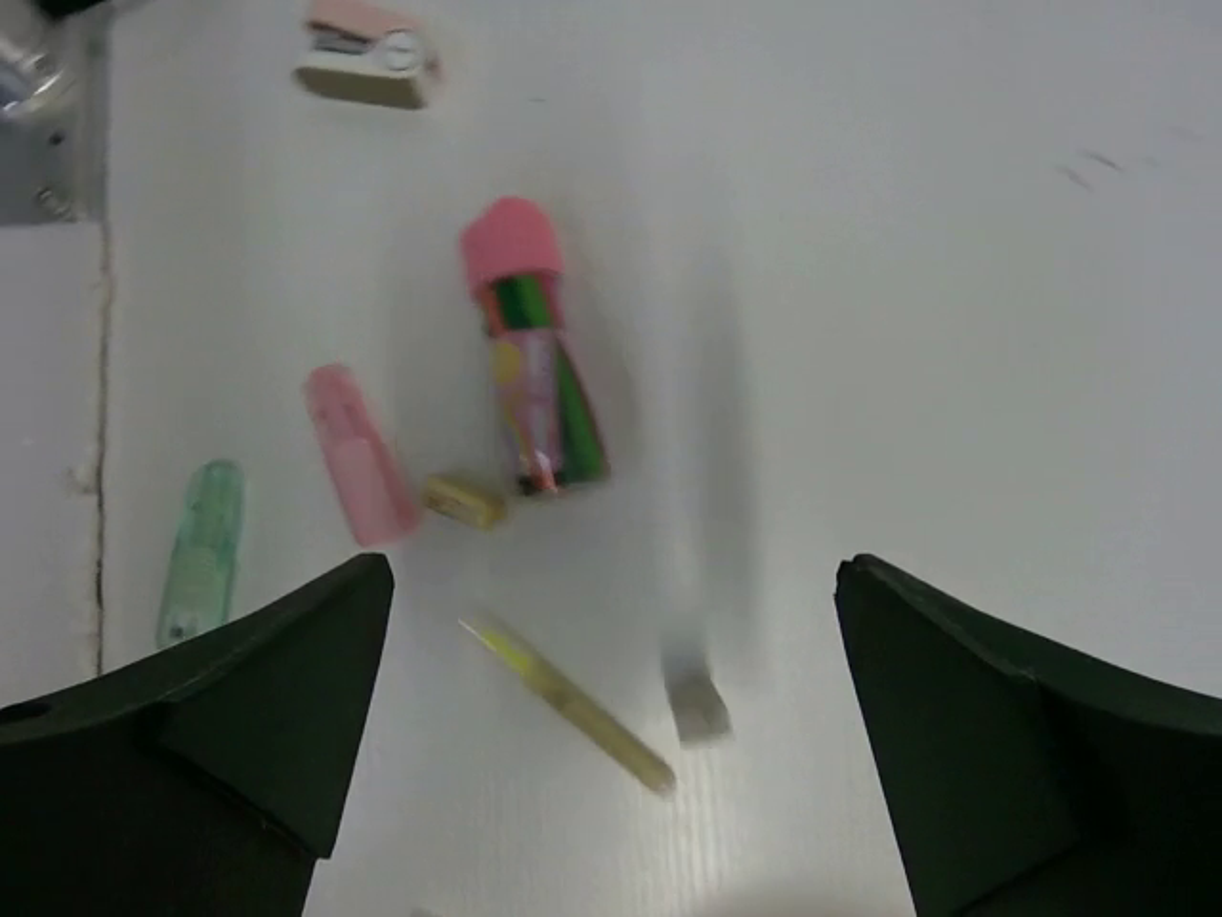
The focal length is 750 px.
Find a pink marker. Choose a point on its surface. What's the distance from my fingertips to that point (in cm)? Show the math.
Where the fingertips would meet: at (610, 577), depth ≈ 14.9 cm
Pink marker: at (371, 486), depth ≈ 33.7 cm
Ahead = object depth - fingertip depth = 33.7 - 14.9 = 18.8 cm
Right of the fingertips ≈ -11.1 cm
Down from the fingertips ≈ -1.3 cm
Total distance = sqrt(ahead^2 + right^2 + down^2) = sqrt(18.8^2 + (-11.1)^2 + (-1.3)^2) = 21.9 cm
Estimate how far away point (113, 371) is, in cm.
34.9
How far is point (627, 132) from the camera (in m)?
0.362
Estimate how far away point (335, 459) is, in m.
0.336
